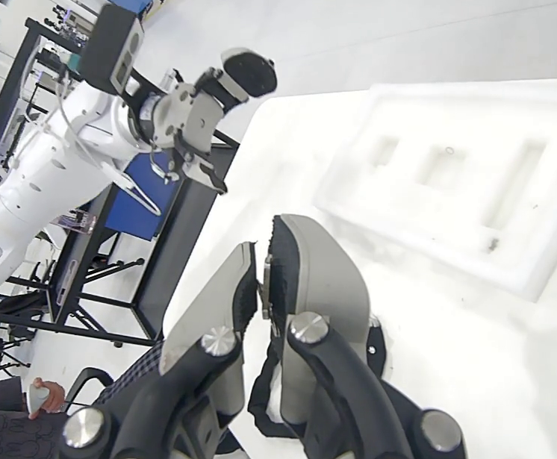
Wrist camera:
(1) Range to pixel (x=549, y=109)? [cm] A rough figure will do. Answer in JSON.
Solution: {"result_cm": 35}
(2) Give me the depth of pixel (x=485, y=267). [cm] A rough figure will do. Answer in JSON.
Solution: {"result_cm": 34}
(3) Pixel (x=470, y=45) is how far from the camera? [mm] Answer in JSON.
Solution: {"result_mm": 1191}
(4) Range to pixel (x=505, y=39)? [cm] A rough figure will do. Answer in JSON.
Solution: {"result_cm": 110}
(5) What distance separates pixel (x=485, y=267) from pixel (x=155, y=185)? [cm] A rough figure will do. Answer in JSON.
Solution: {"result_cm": 219}
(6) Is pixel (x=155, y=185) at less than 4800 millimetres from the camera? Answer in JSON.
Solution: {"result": true}
